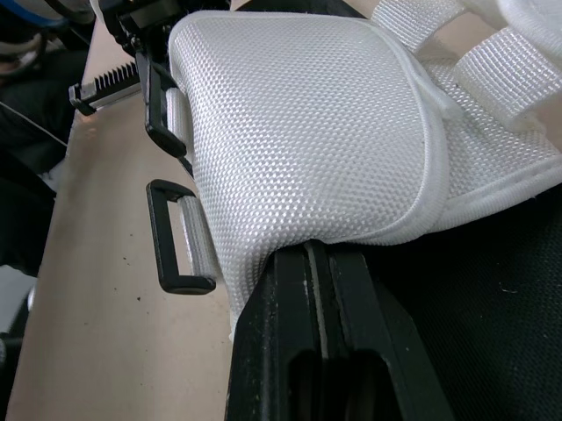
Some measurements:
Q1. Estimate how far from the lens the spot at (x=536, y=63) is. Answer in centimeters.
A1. It's roughly 9 cm from the lens.

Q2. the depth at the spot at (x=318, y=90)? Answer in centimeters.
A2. That's 9 cm.

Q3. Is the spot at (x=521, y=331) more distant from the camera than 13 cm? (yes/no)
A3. no

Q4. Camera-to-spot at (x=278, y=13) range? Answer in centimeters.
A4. 12 cm or so.

